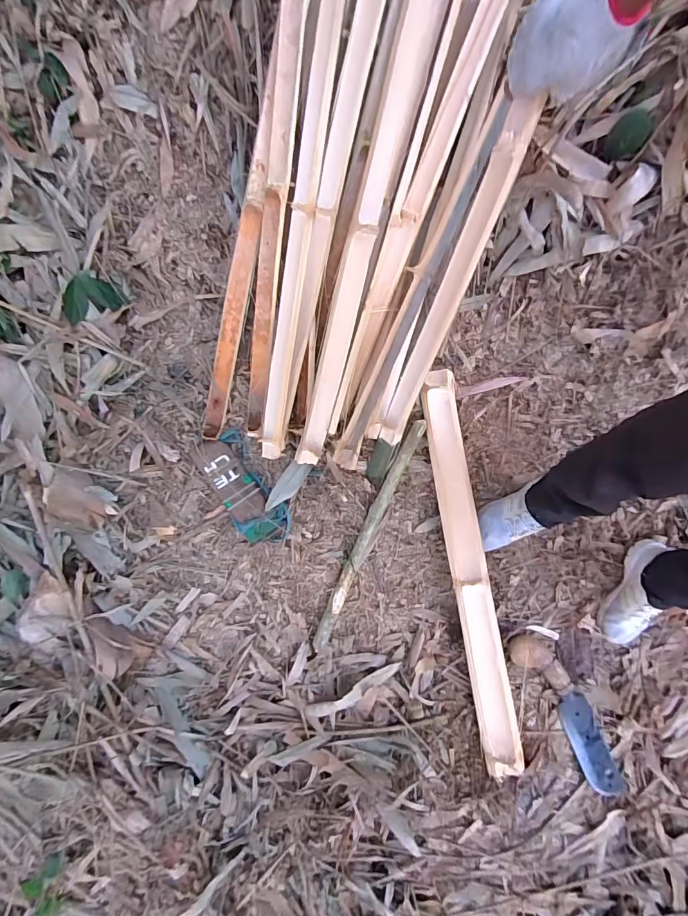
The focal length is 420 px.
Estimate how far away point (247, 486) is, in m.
0.890
